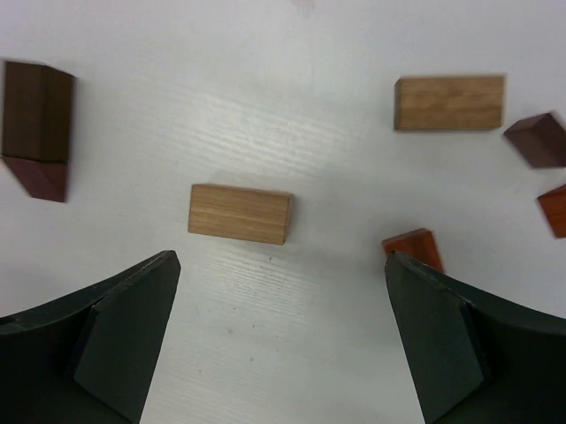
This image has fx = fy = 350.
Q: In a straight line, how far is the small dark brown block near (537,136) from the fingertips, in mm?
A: 151mm.
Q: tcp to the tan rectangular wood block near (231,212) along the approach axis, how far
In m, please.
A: 0.043m.
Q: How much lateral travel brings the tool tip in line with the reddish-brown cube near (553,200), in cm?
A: Right 14.8cm.
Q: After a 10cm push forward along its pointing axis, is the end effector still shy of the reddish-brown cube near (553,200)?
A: No.
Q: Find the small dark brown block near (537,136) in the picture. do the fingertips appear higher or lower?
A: Lower.
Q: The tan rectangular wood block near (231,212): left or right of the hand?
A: Left.
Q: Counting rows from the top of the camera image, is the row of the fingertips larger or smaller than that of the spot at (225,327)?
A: Smaller.
